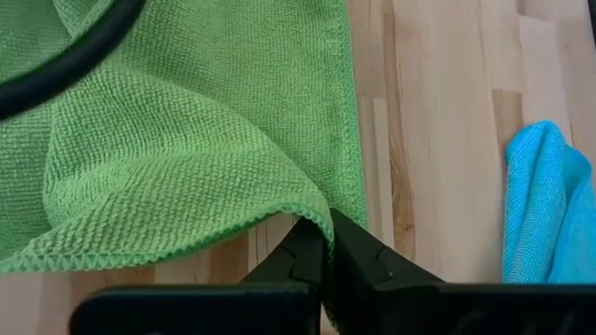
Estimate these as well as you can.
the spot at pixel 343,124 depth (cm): 16.3
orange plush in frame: No.
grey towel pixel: Grey towel not found.
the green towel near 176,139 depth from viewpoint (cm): 11.8
